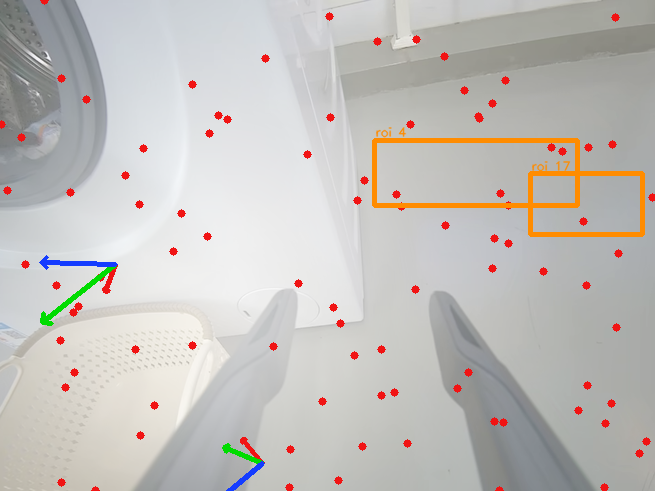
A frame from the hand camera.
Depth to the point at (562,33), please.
699 mm
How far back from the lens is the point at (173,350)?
461 mm
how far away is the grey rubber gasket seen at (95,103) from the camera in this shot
244 mm
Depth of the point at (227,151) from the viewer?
251 mm
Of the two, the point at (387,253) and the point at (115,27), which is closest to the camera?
The point at (115,27)
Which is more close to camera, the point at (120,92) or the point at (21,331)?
The point at (120,92)
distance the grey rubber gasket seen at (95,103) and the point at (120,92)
24 mm
